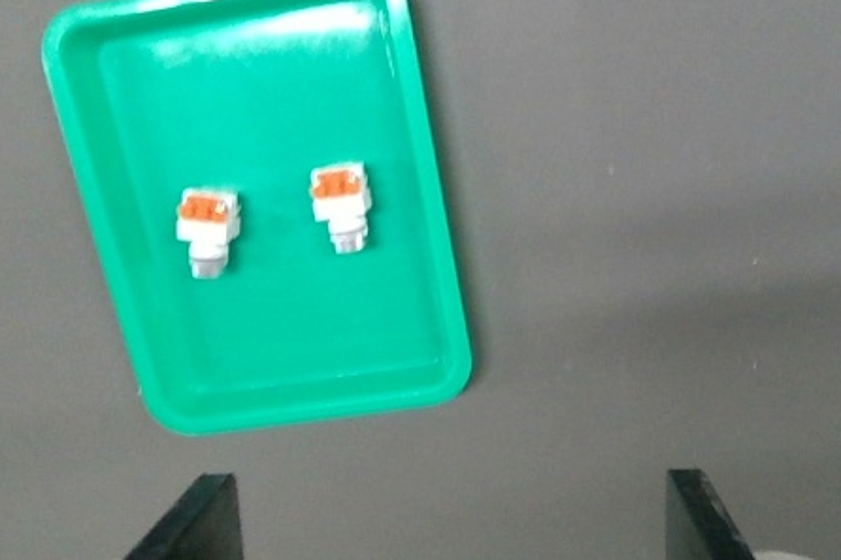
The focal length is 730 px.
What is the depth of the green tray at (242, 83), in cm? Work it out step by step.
Actual size ≈ 26.3 cm
Edges: (93, 233), (437, 171)
Size in pixels = √((437 − 93)² + (233 − 171)²) = 350 px
Distance = focal length × actual size / size in pixels = 730 × 26.3 / 350 = 54.9 cm
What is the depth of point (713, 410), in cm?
58.9
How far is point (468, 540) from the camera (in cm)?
62.7
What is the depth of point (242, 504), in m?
0.627
